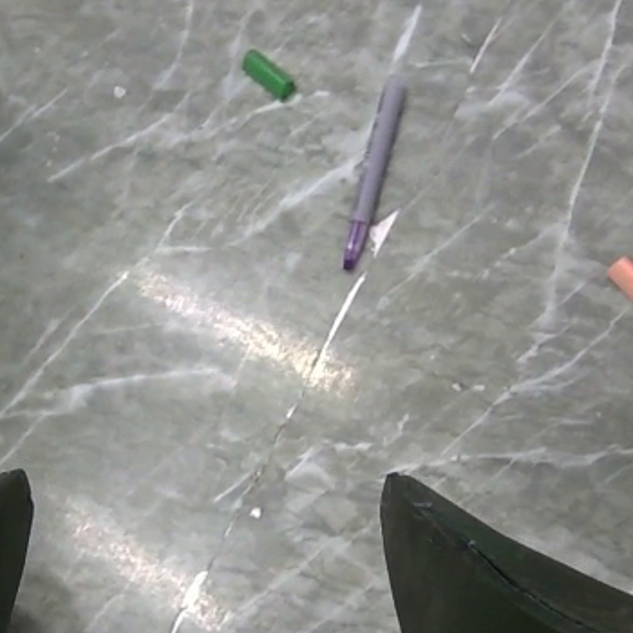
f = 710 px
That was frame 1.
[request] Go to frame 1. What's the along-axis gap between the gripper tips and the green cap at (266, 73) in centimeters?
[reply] 31
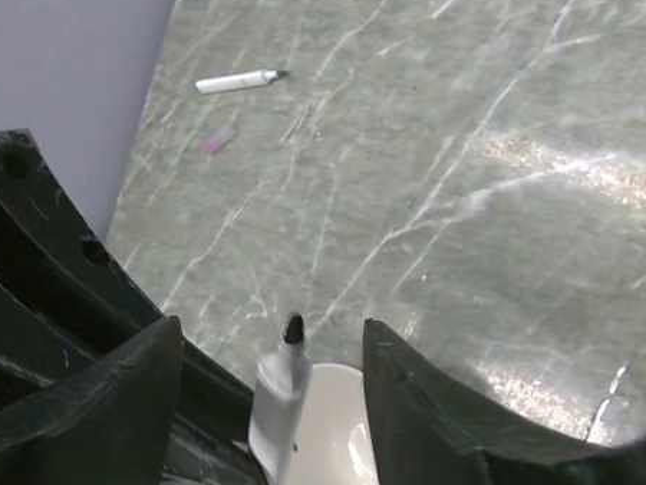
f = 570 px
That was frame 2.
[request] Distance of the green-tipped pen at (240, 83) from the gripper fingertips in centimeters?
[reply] 39
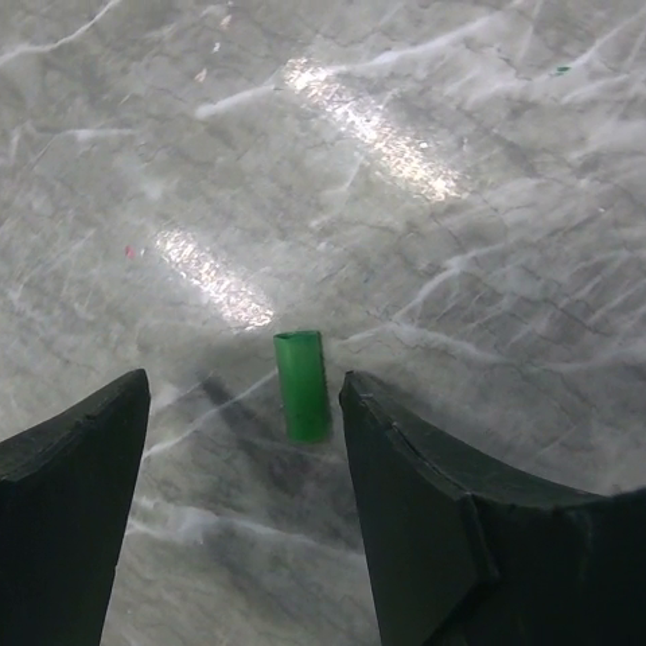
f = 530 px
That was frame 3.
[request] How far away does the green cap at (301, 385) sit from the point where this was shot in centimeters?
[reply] 15
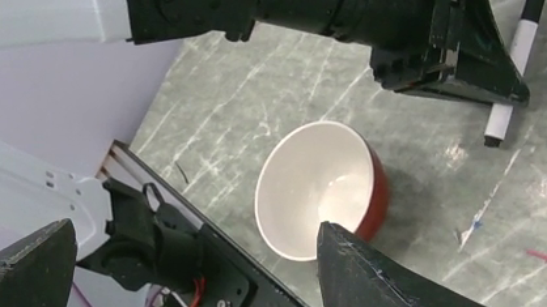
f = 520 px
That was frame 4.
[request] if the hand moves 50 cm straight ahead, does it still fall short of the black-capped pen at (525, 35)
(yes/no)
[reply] No
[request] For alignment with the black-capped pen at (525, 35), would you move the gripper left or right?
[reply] right
